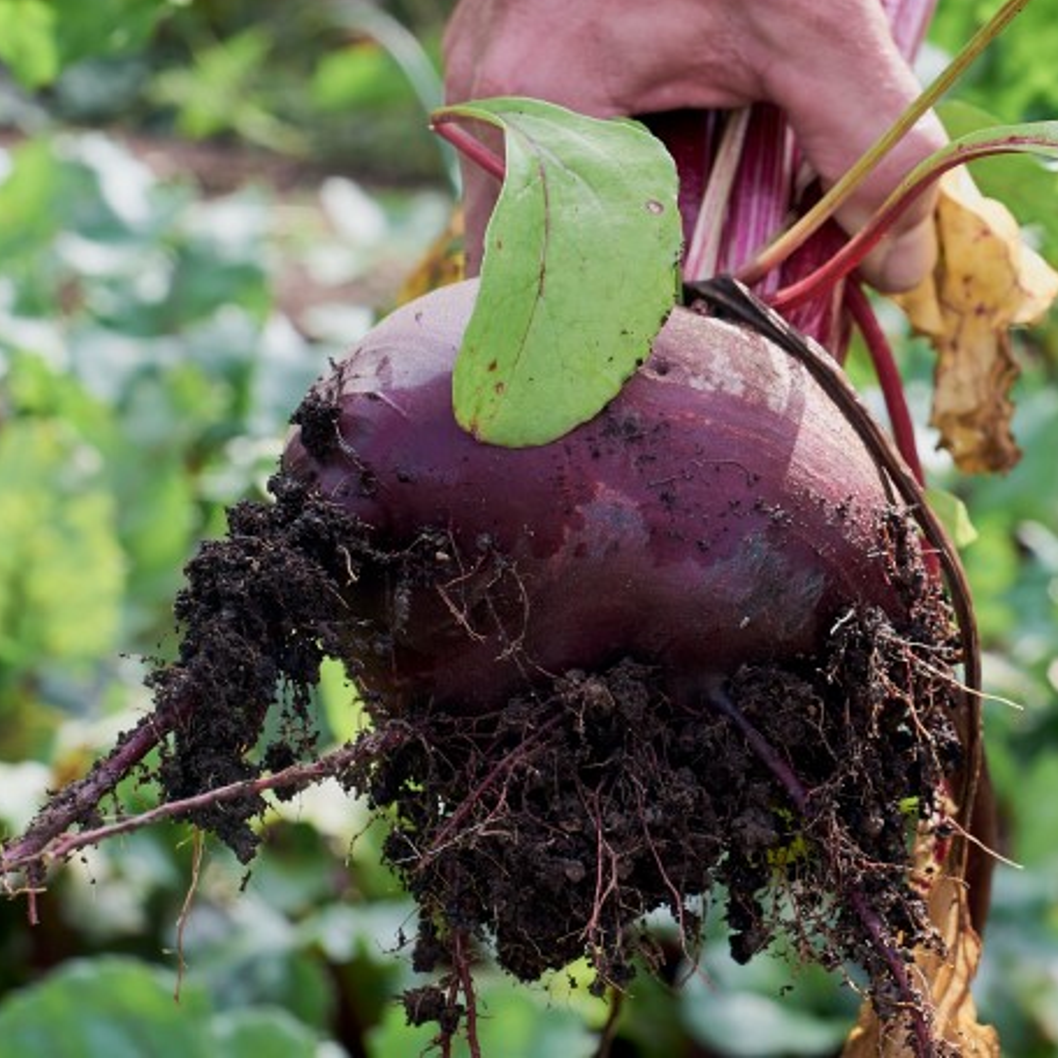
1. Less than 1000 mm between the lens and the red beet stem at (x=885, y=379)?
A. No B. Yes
B
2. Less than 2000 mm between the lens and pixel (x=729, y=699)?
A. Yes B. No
A
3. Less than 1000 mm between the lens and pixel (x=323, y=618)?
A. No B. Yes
B
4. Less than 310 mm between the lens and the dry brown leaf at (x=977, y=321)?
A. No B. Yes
A
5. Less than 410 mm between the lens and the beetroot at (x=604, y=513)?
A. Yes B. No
B
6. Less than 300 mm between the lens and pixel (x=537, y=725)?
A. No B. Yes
A
